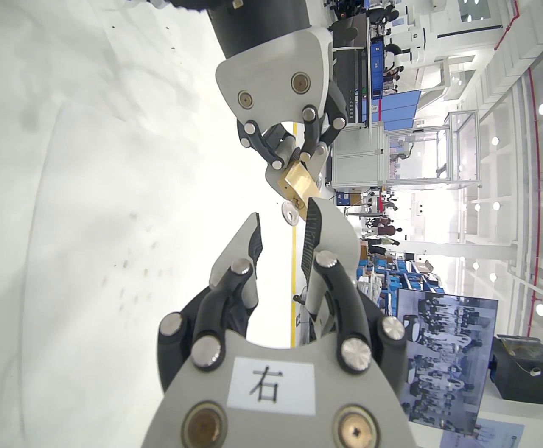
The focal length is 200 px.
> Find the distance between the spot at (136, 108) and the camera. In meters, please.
Close to 0.212 meters.
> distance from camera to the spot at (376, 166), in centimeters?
295.8 centimeters, roughly.
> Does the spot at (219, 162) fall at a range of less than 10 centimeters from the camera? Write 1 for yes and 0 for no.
0
